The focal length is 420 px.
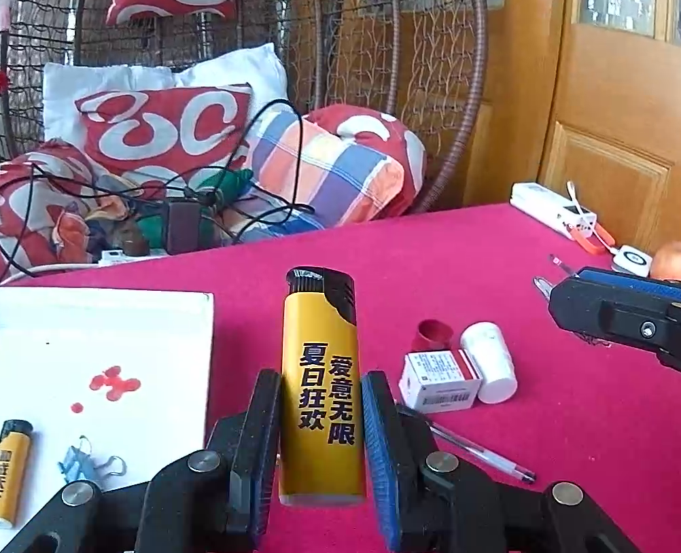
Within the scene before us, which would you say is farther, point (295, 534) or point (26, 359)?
point (26, 359)

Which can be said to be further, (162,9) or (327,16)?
(327,16)

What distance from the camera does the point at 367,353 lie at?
339 millimetres

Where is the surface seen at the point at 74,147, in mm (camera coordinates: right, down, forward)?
(-507, -251, 659)

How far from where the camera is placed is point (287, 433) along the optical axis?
110 mm

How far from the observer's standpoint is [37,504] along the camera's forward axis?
0.17 meters

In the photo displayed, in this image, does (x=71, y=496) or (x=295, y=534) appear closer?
(x=71, y=496)

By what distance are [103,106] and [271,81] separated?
15.10 inches

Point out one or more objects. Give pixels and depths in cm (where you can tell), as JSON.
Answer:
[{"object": "yellow lighter", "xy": [323, 384], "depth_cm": 11.9}, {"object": "door", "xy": [665, 112]}, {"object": "hanging chair", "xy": [393, 44], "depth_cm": 76.5}, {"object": "tablecloth", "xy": [633, 479], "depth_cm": 22.7}]

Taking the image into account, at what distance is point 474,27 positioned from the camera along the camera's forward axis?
60.5 cm

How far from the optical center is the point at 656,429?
10.49 inches

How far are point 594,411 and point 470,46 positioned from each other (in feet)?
2.01

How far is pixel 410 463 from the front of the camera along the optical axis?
83 mm

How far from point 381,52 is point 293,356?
0.84 metres

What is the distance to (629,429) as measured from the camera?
0.888 feet

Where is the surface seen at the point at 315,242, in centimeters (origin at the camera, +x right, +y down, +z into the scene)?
(-3.0, -4.0, 50.0)

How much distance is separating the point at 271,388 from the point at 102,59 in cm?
103.0

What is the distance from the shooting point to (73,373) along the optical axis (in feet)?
0.89
